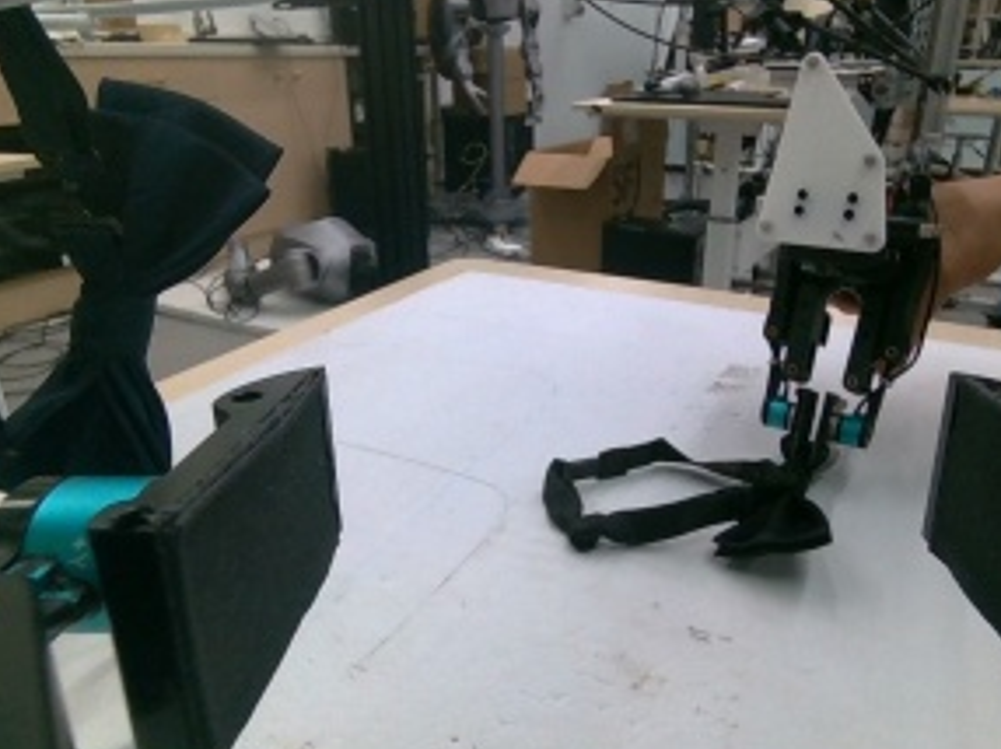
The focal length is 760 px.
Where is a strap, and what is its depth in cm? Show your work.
Position in the image: (782, 523)
Edge pixels: (544, 493), (806, 499)
Apparent size = √((806 - 544)² + (499 - 493)²) = 262 px
True size ≈ 11.8 cm
Depth = focal length · true size / apparent size = 760 · 11.8 / 262 = 34.2 cm
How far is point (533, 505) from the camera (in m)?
0.36
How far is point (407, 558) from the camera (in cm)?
31.9
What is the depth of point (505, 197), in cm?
387.3
